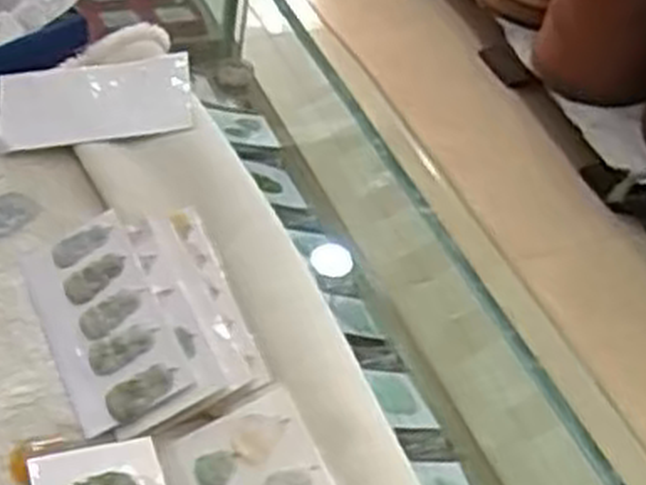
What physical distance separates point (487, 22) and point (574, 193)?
535 mm

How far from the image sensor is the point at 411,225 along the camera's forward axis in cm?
92.6

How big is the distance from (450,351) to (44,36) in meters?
0.433

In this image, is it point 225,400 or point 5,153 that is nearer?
point 225,400

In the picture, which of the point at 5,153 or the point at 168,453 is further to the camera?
the point at 5,153

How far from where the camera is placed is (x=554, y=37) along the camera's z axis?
7.250ft

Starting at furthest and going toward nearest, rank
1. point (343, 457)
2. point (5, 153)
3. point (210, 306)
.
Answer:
point (5, 153), point (210, 306), point (343, 457)

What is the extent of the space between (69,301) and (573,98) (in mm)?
1837

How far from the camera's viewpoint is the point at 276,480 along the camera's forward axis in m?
0.581

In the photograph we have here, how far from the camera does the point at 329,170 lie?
0.965 meters

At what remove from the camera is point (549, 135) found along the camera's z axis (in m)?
2.315

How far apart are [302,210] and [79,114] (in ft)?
0.813

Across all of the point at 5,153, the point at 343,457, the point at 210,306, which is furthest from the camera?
the point at 5,153

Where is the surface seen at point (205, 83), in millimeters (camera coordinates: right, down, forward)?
(-125, -169, 1041)

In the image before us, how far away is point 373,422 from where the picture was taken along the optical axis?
587 mm

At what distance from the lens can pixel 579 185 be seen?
2221mm

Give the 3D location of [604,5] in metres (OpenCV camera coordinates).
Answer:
(0.561, -0.484, 2.135)

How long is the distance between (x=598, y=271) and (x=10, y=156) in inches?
60.74

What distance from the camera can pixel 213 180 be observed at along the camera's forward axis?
72.6 cm

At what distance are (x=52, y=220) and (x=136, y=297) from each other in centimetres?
10.9

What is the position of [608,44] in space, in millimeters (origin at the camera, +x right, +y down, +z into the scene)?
(579, -414, 2182)

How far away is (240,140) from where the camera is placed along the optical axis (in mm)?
951
